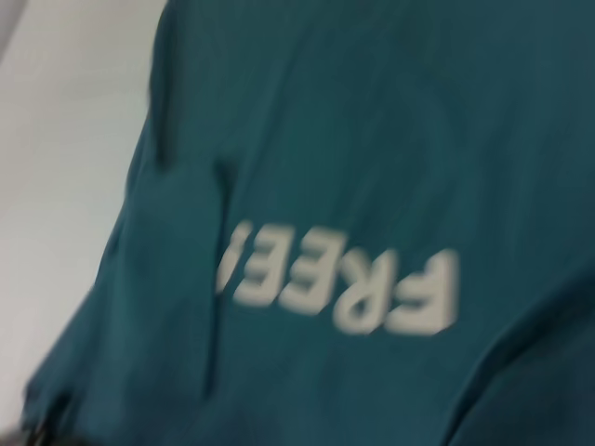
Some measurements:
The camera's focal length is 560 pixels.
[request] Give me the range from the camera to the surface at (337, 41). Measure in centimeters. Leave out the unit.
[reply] 43.7
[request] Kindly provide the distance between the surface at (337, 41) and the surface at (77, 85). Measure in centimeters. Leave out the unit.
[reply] 34.2
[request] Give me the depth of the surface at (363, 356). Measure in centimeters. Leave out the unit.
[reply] 32.5
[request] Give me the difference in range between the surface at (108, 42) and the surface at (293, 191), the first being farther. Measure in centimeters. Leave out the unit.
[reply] 23.4
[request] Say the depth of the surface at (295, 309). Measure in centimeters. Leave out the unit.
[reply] 36.3
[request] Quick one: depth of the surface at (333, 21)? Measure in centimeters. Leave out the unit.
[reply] 44.9
